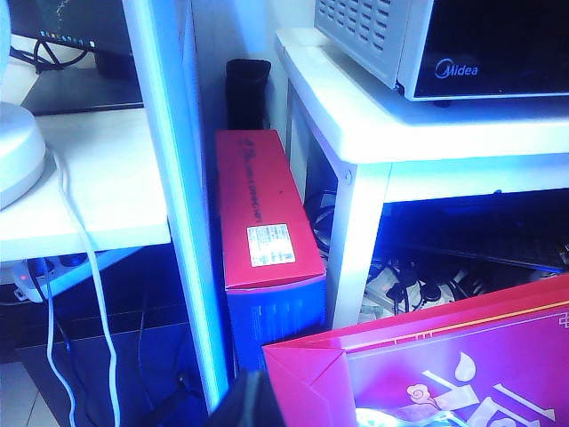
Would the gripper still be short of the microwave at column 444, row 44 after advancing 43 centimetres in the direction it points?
no
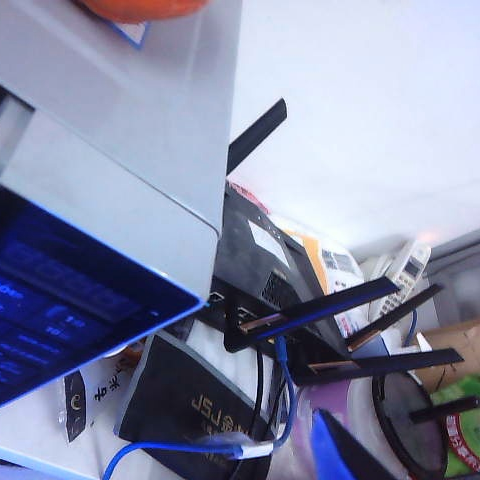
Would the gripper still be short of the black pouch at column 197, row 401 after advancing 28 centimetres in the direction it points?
no
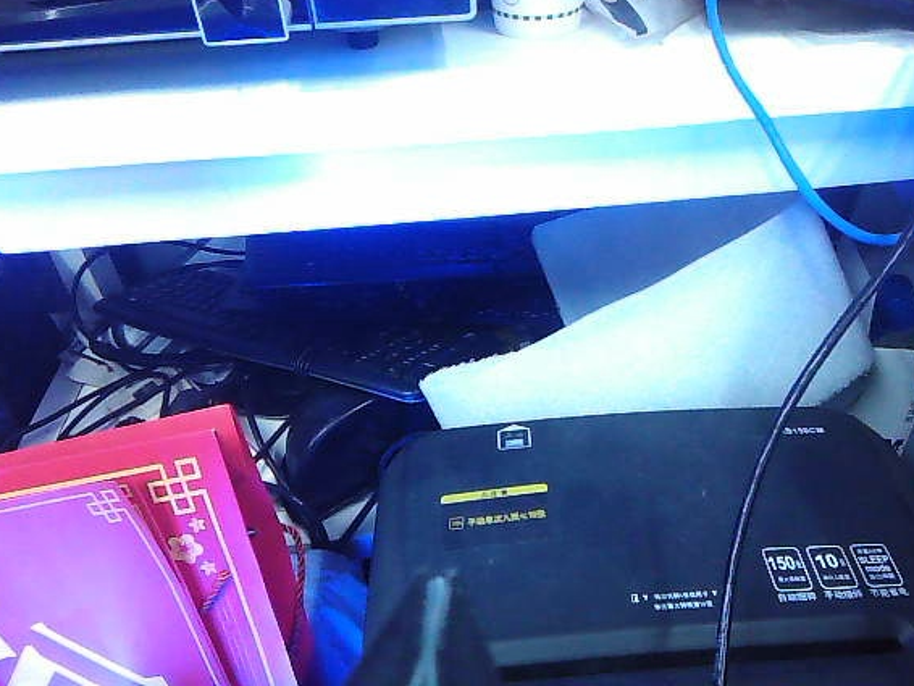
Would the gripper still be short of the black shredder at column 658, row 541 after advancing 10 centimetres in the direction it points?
yes
